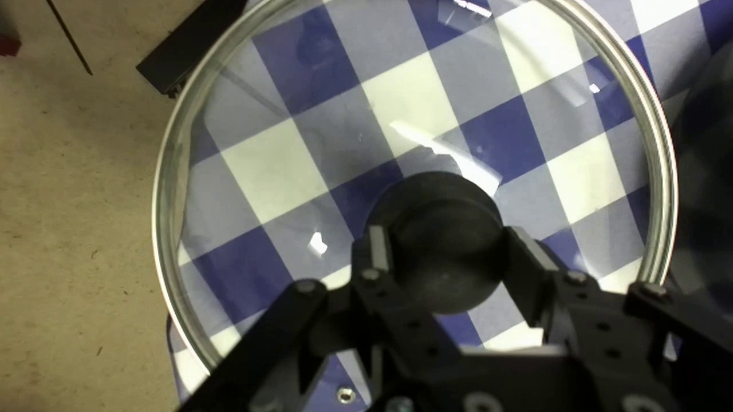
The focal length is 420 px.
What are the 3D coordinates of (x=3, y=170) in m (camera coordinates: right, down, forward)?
(-0.702, -0.071, 0.809)

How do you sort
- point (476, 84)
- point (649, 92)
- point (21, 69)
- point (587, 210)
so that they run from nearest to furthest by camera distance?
1. point (649, 92)
2. point (476, 84)
3. point (587, 210)
4. point (21, 69)

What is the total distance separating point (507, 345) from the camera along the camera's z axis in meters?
0.28

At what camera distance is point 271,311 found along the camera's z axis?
0.352 feet

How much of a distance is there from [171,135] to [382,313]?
0.14m

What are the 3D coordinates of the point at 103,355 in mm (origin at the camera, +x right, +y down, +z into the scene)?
(-576, 322, 916)

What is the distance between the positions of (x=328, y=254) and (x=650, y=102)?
0.18 metres

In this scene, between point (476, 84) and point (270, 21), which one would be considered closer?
point (270, 21)

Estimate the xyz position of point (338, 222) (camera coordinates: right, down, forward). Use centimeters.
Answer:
(-1.7, 0.8, 23.4)

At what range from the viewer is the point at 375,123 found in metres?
0.23

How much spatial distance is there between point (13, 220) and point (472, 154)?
0.96m

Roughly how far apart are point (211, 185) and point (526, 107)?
7.02 inches

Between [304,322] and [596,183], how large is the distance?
226mm

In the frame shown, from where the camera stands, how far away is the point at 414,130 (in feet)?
0.76

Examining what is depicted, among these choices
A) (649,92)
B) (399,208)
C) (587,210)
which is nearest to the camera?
(399,208)

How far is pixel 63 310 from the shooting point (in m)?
0.88

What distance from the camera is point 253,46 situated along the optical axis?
0.20m

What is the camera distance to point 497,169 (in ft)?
0.80

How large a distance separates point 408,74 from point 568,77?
96 millimetres

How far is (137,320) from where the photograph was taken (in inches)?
36.05

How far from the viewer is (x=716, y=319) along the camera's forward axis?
0.11 metres

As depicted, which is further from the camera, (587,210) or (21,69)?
(21,69)

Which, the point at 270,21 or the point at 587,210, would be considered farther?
the point at 587,210
